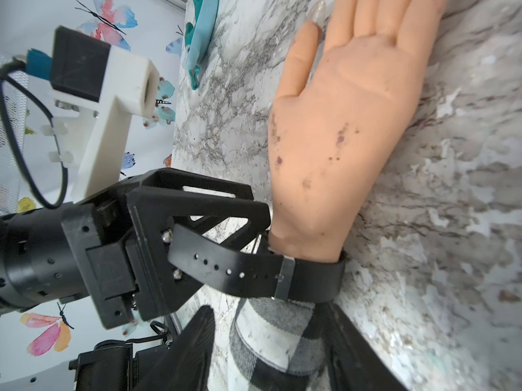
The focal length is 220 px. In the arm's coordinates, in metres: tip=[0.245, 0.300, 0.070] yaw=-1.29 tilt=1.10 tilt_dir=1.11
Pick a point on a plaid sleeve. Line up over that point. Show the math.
Plaid sleeve: pixel (277, 345)
Where the gripper would land: (317, 306)
Offset right in the picture ≈ -0.014 m
Offset up in the picture ≈ -0.018 m
Picture right, in the arm's axes = (cos(yaw), sin(yaw)) = (cos(-1.29), sin(-1.29)) = (0.277, -0.961)
Picture up, in the arm's axes = (-sin(yaw), cos(yaw)) = (0.961, 0.277)
Move = offset right × picture right + offset up × picture up = -0.014 × (0.277, -0.961) + (-0.018) × (0.961, 0.277) = (-0.021, 0.008) m
New position = tip + move = (0.245, 0.300) + (-0.021, 0.008) = (0.224, 0.308) m
Length of the move = √((-0.021)² + 0.008²) = 0.022 m
Lined up before the move (within 0.02 m)? 0.022 ≥ 0.02, so no
